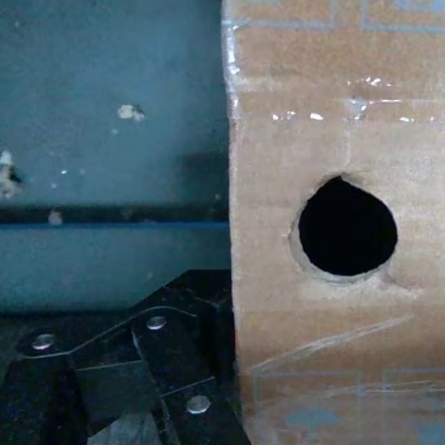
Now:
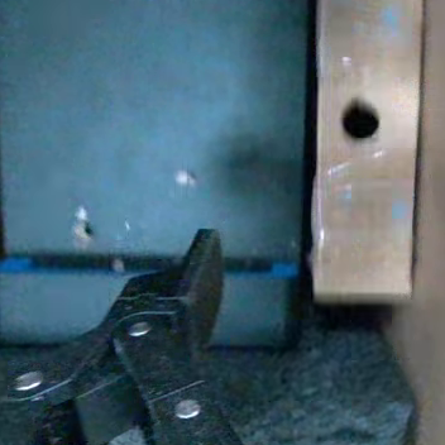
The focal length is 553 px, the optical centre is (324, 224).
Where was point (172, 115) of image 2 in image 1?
[111, 37]
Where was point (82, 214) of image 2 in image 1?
[7, 159]
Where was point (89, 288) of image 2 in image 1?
[20, 245]
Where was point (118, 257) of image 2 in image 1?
[54, 208]
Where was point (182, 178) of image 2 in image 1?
[127, 114]
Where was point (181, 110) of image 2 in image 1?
[121, 30]
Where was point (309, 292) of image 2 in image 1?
hidden
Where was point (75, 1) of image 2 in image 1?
out of view
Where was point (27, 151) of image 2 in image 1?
out of view
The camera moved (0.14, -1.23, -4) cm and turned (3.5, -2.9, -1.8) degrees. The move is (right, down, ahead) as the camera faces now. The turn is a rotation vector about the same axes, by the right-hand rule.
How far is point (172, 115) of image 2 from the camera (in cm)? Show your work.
In image 1: (111, 37)
Lens distortion: small
Corrected for the turn = (111, 37) rotated by (-3.5, 2.9, 1.8) degrees = (151, 71)
Parallax in y = 71 − 115 = -44 px
Pixels from centre = 71 − 224 = -153 px
Depth = (focal length × move down − pixels from centre × move ahead) ÷ parallax = (553 × (-1.23) − (-153) × (-4)) ÷ (-44) = (-680.19 − 612) ÷ (-44) = -1292.19 ÷ (-44) = 29.4 cm
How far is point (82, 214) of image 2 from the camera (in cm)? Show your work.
In image 1: (7, 159)
Lens distortion: small
Corrected for the turn = (7, 159) rotated by (-3.5, 2.9, 1.8) degrees = (46, 185)
Parallax in x = 46 − 82 = -36 px
Pixels from centre = 46 − 324 = -278 px
Depth = (focal length × move right − pixels from centre × move ahead) ÷ parallax = (553 × 0.14 − (-278) × (-4)) ÷ (-36) = (77.42 − 1112) ÷ (-36) = -1034.58 ÷ (-36) = 28.7 cm
